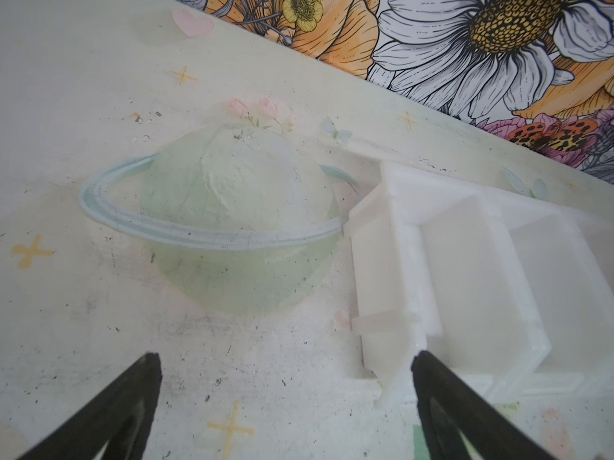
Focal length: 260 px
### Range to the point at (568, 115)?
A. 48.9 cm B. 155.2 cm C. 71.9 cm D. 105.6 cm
A

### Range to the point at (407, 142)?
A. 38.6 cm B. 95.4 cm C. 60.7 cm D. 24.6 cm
A

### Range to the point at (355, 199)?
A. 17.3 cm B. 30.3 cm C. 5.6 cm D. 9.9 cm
B

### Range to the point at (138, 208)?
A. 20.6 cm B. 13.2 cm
A

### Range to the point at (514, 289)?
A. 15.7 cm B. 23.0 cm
B

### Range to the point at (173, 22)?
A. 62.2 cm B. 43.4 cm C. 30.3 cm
C

